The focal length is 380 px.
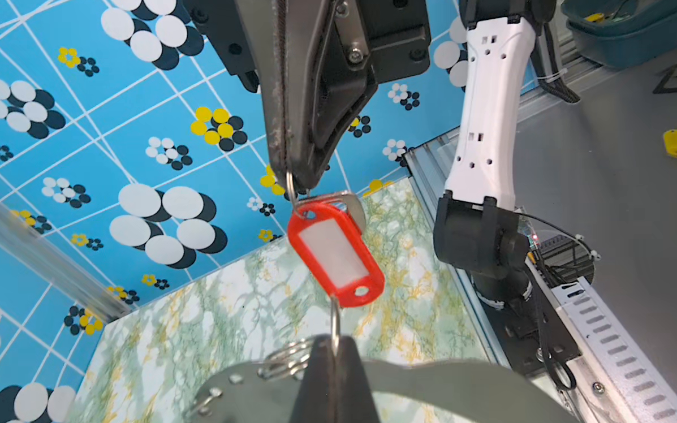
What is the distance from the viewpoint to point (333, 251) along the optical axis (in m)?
0.127

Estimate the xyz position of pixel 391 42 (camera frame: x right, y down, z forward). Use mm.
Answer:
(24, -71, 160)

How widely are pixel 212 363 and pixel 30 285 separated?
0.409 m

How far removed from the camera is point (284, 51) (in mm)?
118

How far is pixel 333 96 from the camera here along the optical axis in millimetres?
151

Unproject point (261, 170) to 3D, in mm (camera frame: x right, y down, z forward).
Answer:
(-147, -78, 727)

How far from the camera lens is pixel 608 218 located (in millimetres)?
490

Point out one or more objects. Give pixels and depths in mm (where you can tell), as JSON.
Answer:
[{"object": "flat grey metal crescent keyring", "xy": [487, 390]}, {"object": "red plastic key tag", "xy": [335, 254], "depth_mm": 127}]

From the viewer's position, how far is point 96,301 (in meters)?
0.837

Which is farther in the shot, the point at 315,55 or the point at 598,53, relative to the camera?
the point at 598,53

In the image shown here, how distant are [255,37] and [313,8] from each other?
0.071ft

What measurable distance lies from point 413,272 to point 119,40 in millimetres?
554

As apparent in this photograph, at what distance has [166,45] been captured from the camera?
0.557 metres

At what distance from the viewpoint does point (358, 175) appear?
29.92 inches

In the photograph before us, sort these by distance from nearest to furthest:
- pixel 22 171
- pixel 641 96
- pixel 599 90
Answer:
pixel 641 96
pixel 599 90
pixel 22 171

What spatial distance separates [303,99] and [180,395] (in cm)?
64.0

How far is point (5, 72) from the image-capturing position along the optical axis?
549 millimetres

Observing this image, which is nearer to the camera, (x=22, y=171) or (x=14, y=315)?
(x=22, y=171)
